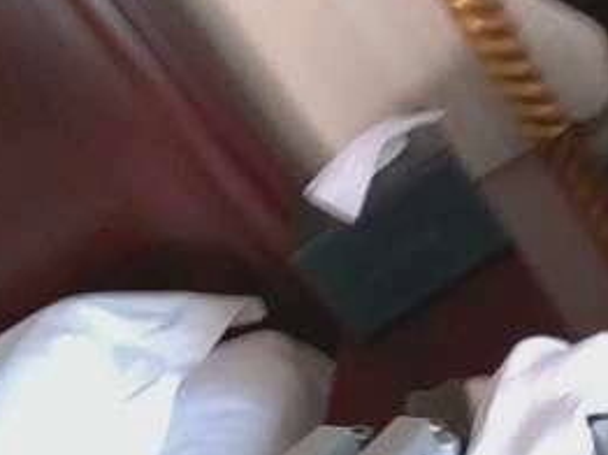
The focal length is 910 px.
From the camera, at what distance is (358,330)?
67.8cm

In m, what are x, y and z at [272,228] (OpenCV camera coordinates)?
(-0.026, 0.001, 0.843)

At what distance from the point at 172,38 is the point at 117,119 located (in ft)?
0.276

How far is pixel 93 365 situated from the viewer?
0.684 metres

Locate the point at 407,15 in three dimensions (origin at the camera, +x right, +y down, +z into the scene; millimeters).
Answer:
(95, -195, 826)

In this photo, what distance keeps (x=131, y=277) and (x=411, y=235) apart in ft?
1.072

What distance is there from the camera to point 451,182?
62.7 centimetres

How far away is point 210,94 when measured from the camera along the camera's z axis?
0.821 m

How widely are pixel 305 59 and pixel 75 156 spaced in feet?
0.727

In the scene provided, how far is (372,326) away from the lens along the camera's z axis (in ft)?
2.215

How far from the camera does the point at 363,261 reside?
2.167 ft

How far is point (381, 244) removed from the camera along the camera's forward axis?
65.3 cm

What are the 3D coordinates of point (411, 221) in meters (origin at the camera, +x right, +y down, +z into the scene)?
(0.078, -0.004, 0.644)

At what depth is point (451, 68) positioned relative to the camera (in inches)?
32.62

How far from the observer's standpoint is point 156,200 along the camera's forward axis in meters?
0.834
